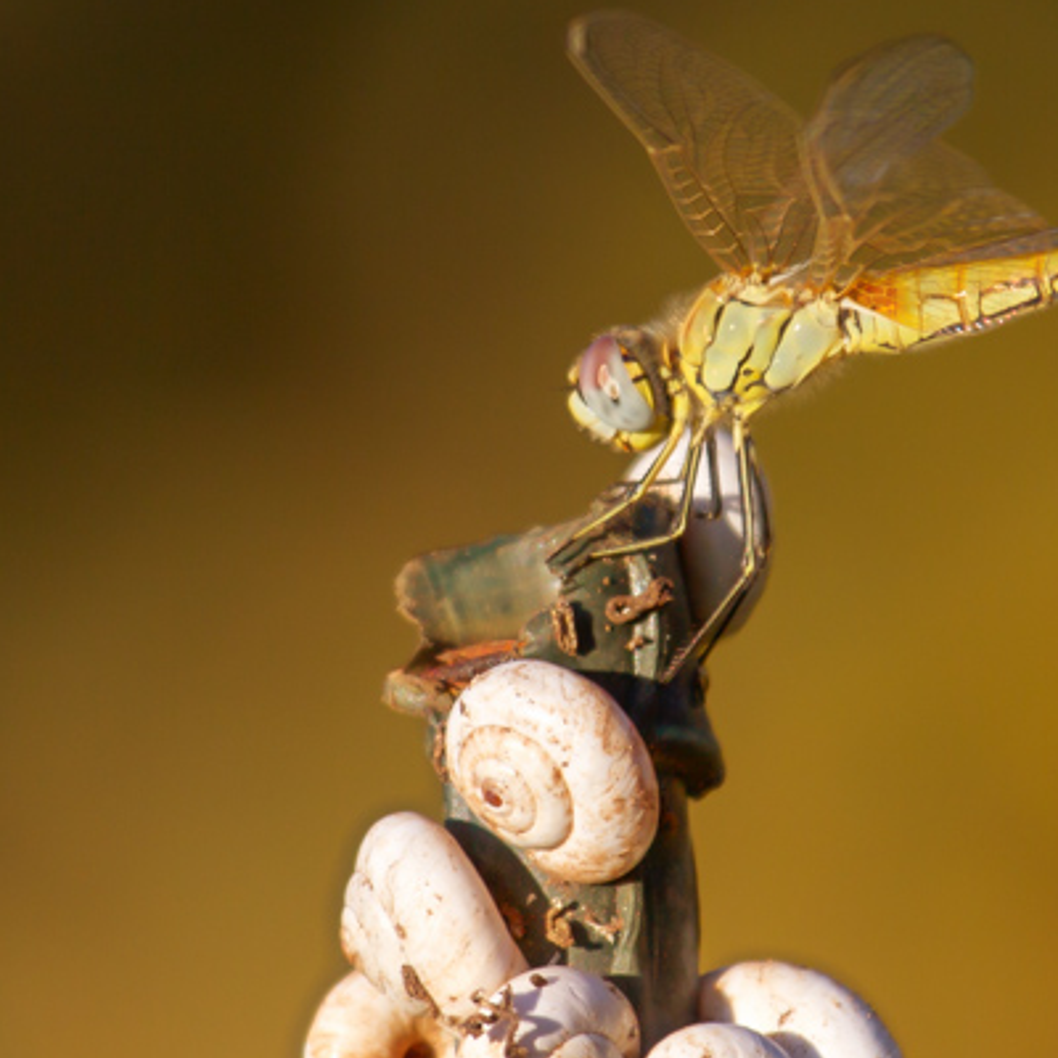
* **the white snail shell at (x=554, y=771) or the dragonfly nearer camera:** the white snail shell
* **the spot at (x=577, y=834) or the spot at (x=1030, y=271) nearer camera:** the spot at (x=577, y=834)
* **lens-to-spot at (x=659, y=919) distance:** 3.9 inches
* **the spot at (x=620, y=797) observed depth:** 3.7 inches
